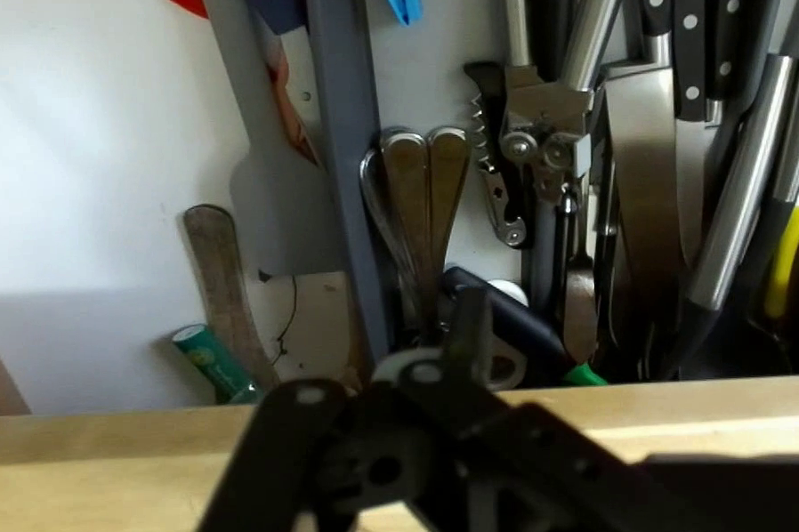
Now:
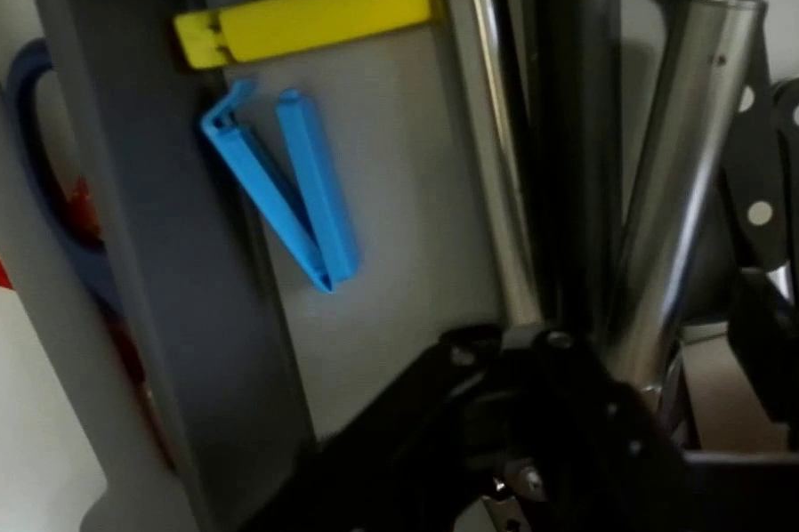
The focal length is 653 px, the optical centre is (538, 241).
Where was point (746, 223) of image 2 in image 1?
[648, 4]
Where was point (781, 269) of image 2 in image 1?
[666, 35]
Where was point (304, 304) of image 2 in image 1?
[383, 38]
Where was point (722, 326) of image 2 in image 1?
[632, 68]
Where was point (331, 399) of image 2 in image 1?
[393, 104]
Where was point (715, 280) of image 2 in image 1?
[629, 42]
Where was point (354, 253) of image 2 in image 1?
[421, 4]
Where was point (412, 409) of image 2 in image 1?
on the gripper
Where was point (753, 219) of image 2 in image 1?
[652, 2]
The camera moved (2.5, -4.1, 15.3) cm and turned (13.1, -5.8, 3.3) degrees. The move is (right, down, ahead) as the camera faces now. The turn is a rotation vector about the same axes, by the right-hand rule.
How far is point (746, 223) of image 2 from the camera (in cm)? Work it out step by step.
Match in image 1: (648, 4)
Lens distortion: small
With the camera's turn undone = (648, 4) rotated by (-13.1, 5.8, -3.3) degrees = (700, 152)
Parallax in y = 152 - 223 = -71 px
Pixels from centre = 152 - 241 = -89 px
Depth = (focal length · move down - pixels from centre · move ahead) / parallax = (653 · (-4.1) - (-89) · 15.3) / (-71) = (-2677.3 - (-1361.7)) / (-71) = -1315.6 / (-71) = 18.5 cm
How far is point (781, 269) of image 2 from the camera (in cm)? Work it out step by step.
Match in image 1: (666, 35)
Lens distortion: small
With the camera's turn undone = (666, 35) rotated by (-13.1, 5.8, -3.3) degrees = (721, 179)
Parallax in y = 179 - 269 = -90 px
Pixels from centre = 179 - 241 = -62 px
Depth = (focal length · move down - pixels from centre · move ahead) / parallax = (653 · (-4.1) - (-62) · 15.3) / (-90) = (-2677.3 - (-948.6)) / (-90) = -1728.7 / (-90) = 19.2 cm
